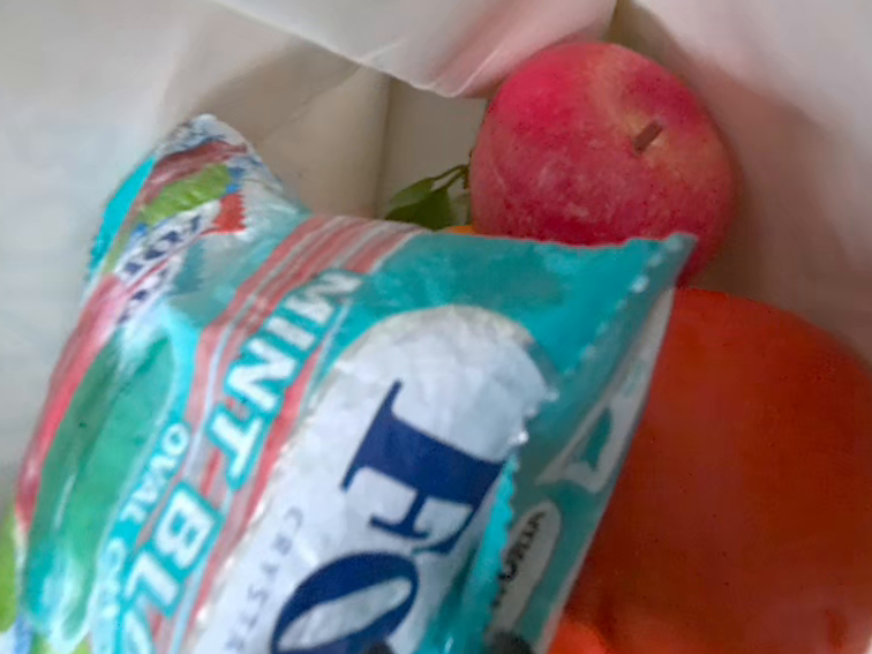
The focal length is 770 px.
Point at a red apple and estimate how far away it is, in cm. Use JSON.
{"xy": [601, 157], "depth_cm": 16.2}
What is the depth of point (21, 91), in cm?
14.1
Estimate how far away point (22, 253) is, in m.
0.162
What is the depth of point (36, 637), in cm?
11.3
